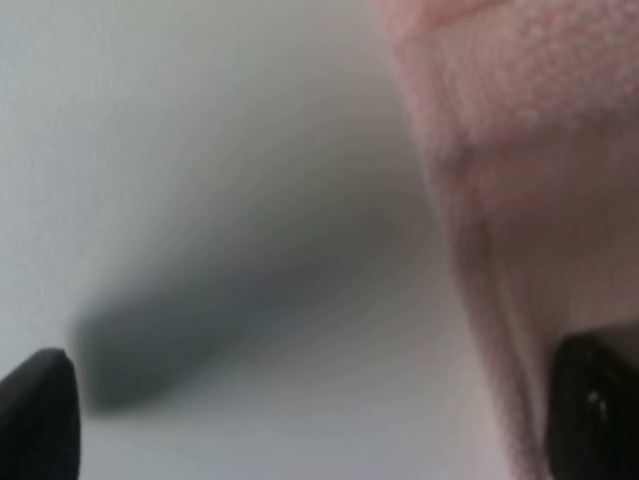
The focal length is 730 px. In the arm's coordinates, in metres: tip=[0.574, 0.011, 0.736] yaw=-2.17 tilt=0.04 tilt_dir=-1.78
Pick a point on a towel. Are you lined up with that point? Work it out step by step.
Towel: pixel (519, 79)
Going straight down, the gripper lands at: (304, 365)
Gap right in the image: about 0.030 m
Gap up in the image: about 0.050 m
Image right, in the arm's axes = (cos(yaw), sin(yaw)) = (cos(-2.17), sin(-2.17)) = (-0.564, -0.826)
Image up, in the arm's axes = (-sin(yaw), cos(yaw)) = (0.826, -0.564)
Move = gap right * image right + gap up * image up = 0.030 * (-0.564, -0.826) + 0.050 * (0.826, -0.564) = (0.024, -0.053) m
Goal = tip + move = (0.574, 0.011) + (0.024, -0.053) = (0.598, -0.042) m
Distance to move = sqrt(0.024^2 + (-0.053)^2) = 0.058 m
Lined up (within 0.02 m)? 0.058 >= 0.02, so no
